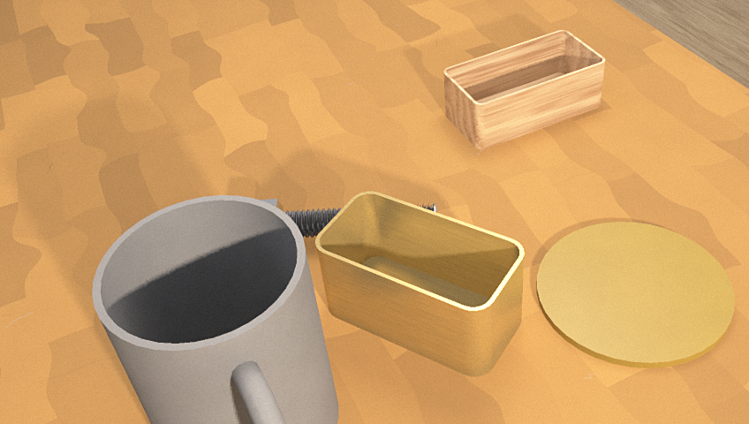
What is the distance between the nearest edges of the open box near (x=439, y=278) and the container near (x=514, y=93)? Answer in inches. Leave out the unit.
4.1
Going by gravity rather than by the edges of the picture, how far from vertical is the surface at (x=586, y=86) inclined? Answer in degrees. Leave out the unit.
0
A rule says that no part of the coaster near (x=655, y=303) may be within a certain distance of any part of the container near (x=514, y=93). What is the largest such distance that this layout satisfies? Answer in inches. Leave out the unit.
3.5
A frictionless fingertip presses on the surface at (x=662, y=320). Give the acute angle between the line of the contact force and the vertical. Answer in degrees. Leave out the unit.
0
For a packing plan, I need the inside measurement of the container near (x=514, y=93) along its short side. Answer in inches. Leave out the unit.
1.7
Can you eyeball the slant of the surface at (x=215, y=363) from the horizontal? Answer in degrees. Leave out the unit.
90
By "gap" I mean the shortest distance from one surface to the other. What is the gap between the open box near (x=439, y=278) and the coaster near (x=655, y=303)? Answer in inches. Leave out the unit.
0.4
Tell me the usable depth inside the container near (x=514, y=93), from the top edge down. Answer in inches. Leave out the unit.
1.2
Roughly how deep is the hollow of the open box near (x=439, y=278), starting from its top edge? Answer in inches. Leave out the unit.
1.7
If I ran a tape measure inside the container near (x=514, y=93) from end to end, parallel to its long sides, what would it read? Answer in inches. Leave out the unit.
3.4
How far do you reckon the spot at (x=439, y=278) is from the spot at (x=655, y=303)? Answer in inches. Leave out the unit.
4.1
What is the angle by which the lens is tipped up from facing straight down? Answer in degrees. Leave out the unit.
48
